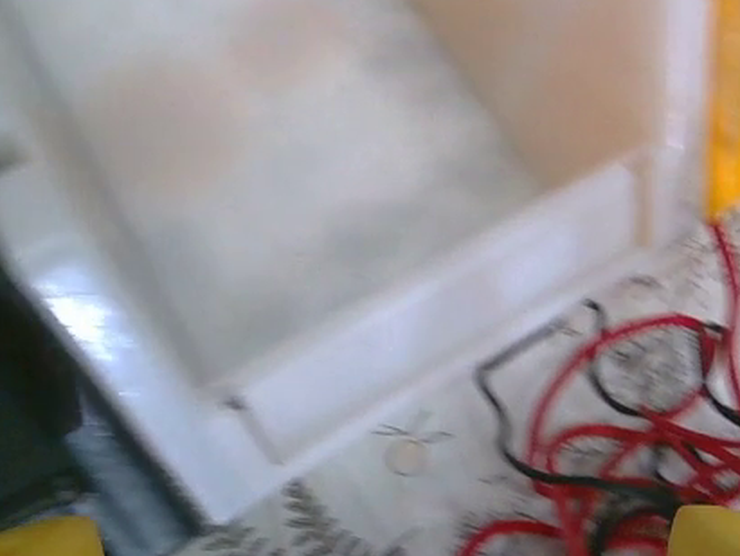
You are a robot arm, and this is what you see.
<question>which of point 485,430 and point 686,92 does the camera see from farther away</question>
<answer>Point 485,430.</answer>
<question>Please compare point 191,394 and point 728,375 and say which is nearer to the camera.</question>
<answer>Point 191,394.</answer>
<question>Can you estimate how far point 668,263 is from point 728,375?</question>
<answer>1.3 inches.</answer>
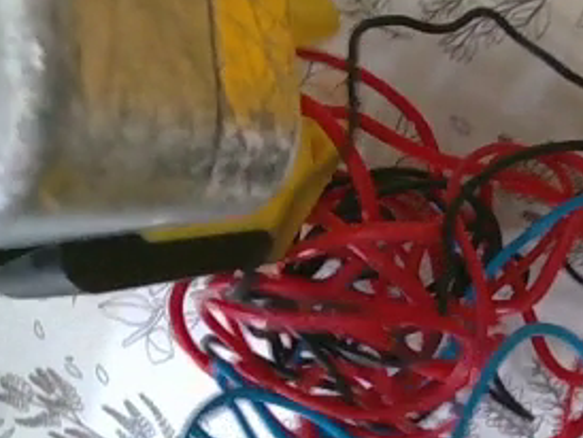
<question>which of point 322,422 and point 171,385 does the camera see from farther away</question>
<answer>Point 171,385.</answer>
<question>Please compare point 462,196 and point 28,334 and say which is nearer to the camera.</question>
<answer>Point 462,196.</answer>
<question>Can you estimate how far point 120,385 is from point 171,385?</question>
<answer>0.7 inches.</answer>
